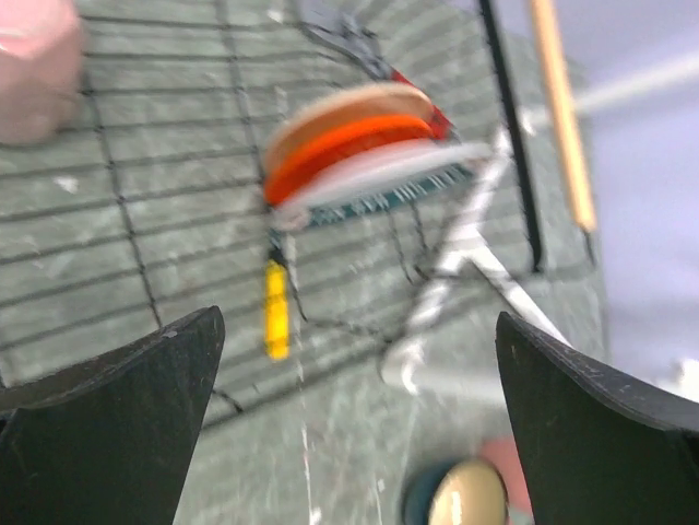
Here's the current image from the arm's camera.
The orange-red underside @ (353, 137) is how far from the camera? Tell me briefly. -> In this image, the depth of the orange-red underside @ (353, 137) is roughly 13.1 in.
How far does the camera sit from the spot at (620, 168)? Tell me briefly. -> Looking through the camera, the spot at (620, 168) is about 30.9 in away.
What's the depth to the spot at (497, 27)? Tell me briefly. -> The camera is separated from the spot at (497, 27) by 16.6 in.
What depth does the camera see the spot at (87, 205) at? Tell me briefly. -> Measured from the camera, the spot at (87, 205) is 14.2 in away.
